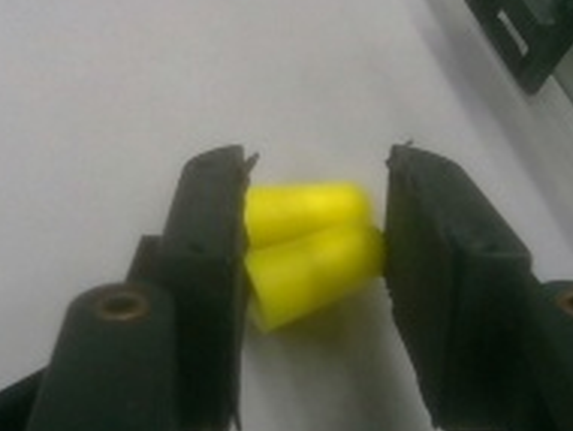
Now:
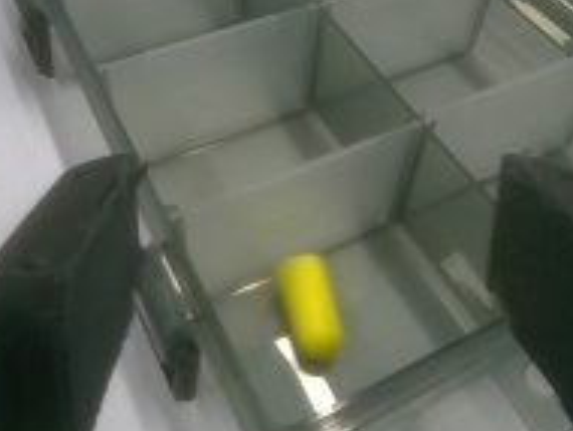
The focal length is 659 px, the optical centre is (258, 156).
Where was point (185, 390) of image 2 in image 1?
[540, 73]
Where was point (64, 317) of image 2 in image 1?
on the gripper
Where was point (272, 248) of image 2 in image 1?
out of view
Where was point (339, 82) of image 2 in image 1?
out of view
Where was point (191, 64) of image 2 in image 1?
out of view
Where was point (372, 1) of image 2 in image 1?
out of view
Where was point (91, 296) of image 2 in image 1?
on the gripper
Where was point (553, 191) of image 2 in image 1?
on the gripper
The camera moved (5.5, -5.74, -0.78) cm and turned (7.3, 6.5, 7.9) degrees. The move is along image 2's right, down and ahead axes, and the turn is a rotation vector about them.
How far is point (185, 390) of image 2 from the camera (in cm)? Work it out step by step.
In image 1: (540, 73)
Lens distortion: small
Corrected for the turn = (540, 73) rotated by (-7.3, -6.5, -7.9) degrees = (445, 128)
Shift in y = 128 - 390 = -262 px
Pixels from centre = 128 - 156 = -28 px
Depth = (focal length * move down - pixels from centre * move ahead) / shift = (659 * (-5.74) - (-28) * (-0.78)) / (-262) = (-3782.66 - 21.84) / (-262) = -3804.5 / (-262) = 14.5 cm
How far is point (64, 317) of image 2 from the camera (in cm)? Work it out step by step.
In image 1: it moves with the camera, so can't triangulate
Estimated depth ≈ 6.6 cm
